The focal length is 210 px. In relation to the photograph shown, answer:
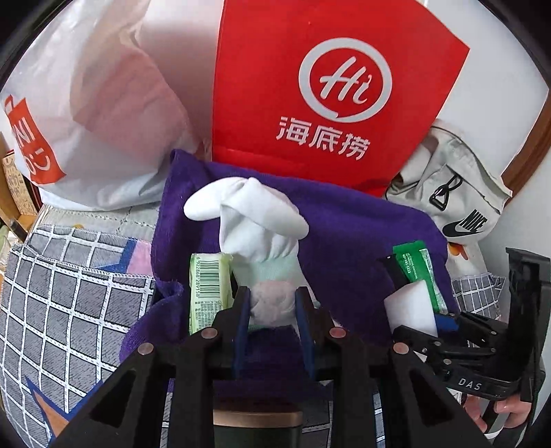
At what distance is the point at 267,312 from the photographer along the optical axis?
114mm

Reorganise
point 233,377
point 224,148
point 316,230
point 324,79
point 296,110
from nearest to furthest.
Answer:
point 233,377 < point 324,79 < point 296,110 < point 224,148 < point 316,230

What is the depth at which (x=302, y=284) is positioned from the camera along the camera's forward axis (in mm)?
191

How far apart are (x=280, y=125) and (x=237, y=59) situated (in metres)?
0.077

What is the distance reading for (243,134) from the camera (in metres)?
0.192

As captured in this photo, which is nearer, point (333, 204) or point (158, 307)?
point (158, 307)

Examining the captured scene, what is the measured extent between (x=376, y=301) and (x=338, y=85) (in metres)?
0.217

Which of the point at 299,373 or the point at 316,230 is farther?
the point at 316,230

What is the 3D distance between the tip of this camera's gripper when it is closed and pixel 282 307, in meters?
0.018

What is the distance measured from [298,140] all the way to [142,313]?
0.712 feet

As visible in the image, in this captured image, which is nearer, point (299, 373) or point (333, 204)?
point (299, 373)

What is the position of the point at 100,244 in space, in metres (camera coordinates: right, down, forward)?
(-0.180, 0.005, 0.169)

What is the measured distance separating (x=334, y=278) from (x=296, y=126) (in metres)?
0.156

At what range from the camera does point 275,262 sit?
7.57 inches

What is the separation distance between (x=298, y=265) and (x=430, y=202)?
0.225 meters

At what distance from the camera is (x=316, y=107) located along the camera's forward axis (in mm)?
161

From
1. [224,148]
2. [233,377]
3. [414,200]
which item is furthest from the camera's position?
[414,200]

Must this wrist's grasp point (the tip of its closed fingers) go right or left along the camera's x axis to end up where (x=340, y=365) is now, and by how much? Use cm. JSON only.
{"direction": "right", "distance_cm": 2.4}

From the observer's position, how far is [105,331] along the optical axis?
0.131 meters

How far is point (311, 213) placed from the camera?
0.241 meters

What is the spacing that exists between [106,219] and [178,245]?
0.116 metres

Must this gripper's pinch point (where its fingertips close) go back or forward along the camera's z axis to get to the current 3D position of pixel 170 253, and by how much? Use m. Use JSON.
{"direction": "forward", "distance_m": 0.021}

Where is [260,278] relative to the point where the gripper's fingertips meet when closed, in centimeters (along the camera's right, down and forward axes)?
(-0.9, -0.1, 4.8)

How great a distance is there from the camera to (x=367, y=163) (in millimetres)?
211

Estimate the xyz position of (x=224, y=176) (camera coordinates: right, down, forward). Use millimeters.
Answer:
(-51, -66, 214)

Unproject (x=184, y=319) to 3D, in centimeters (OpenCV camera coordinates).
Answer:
(-6.6, 6.1, 14.3)

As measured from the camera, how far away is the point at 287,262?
0.200 meters
